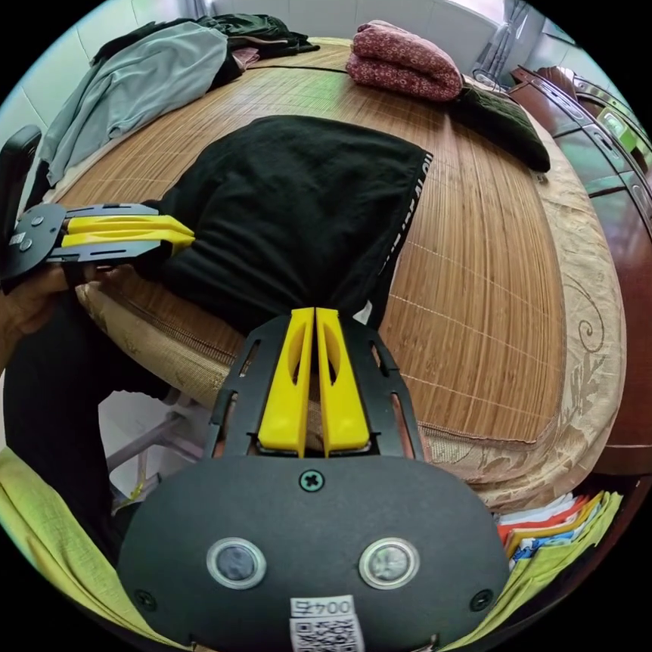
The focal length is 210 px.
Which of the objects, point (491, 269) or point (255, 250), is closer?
point (255, 250)

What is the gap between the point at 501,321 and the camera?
206 millimetres

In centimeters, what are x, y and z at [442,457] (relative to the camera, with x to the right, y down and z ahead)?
(12.0, 13.5, 17.5)

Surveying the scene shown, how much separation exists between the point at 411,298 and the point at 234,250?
0.578 feet

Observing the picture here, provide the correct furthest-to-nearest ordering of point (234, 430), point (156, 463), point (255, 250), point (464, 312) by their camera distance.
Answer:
1. point (156, 463)
2. point (464, 312)
3. point (255, 250)
4. point (234, 430)

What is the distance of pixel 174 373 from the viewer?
18.6 centimetres

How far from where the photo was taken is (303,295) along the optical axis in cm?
16.7

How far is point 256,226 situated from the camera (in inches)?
6.74

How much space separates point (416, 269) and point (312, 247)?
117mm

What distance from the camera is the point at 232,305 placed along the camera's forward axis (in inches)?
6.55

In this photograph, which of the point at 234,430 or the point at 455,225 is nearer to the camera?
the point at 234,430

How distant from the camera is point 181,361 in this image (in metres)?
0.178

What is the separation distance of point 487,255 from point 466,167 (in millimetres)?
195

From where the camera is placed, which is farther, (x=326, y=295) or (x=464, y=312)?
(x=464, y=312)

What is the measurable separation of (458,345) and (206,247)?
0.266 metres

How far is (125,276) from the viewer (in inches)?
7.17

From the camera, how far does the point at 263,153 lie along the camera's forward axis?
0.181 metres

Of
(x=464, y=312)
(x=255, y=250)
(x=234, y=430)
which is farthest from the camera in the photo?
(x=464, y=312)

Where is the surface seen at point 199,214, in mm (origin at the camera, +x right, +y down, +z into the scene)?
(-133, -118, 179)

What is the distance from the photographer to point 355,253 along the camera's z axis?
0.568ft

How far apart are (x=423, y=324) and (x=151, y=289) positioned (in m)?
0.292

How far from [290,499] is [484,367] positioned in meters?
0.237

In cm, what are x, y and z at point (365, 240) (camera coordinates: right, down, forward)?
(3.5, -7.4, 17.3)
